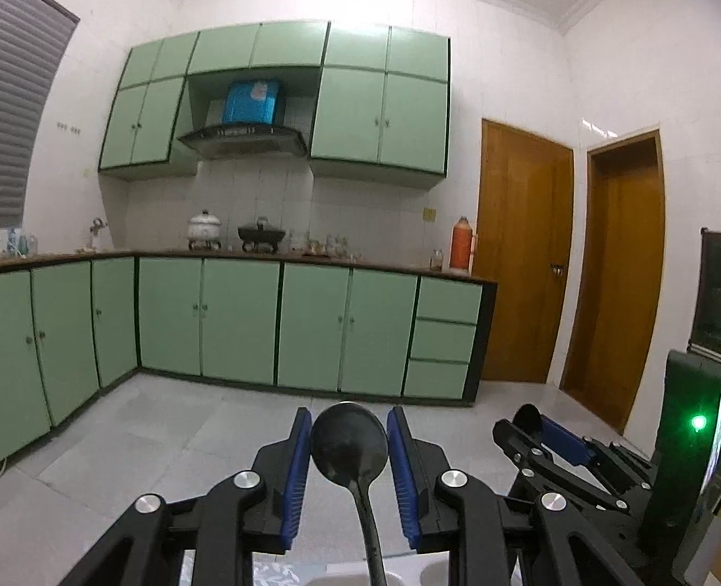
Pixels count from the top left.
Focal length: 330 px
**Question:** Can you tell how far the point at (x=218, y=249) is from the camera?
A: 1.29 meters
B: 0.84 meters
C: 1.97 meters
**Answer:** C

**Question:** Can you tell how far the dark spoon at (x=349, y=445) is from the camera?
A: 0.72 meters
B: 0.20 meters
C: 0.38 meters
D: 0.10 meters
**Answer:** D

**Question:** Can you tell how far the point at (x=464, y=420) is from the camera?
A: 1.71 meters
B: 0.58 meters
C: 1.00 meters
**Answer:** A

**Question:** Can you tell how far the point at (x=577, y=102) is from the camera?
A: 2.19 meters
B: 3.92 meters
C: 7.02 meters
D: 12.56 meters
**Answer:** A

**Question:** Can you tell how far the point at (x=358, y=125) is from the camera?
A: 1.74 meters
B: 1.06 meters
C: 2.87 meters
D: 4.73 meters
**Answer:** A

